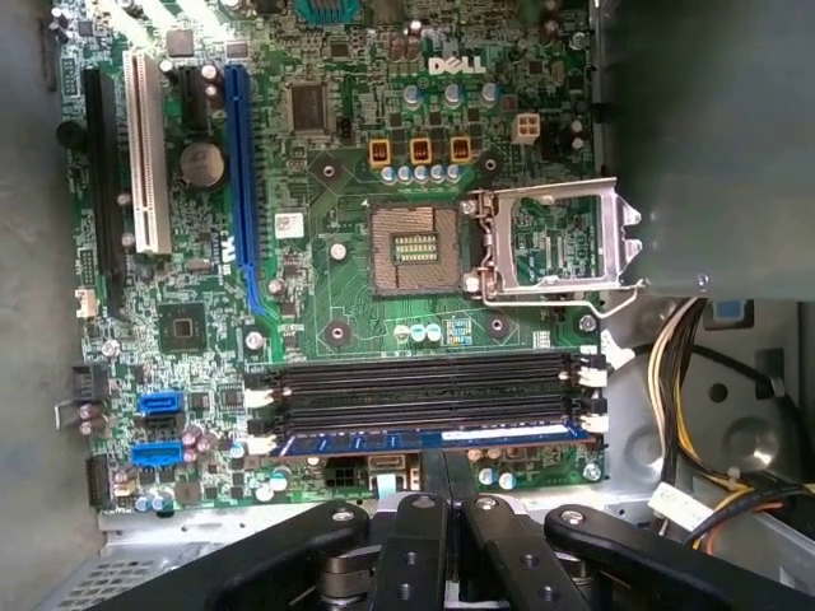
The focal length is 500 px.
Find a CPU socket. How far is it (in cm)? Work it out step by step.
Location: (414, 248)
Edge pixels: (413, 204), (416, 294)
Size in pixels = sqrt((416 - 413)^2 + (294 - 204)^2) = 90 px
True size ≈ 4.2 cm
Distance from the camera = focal length * true size / size in pixels = 500 * 4.2 / 90 = 23.3 cm
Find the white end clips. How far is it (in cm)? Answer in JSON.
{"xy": [597, 424], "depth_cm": 22.4}
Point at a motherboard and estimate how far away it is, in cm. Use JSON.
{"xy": [333, 307], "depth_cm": 23.6}
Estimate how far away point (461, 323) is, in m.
0.238
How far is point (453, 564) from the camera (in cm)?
11.6
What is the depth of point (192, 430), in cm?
23.5
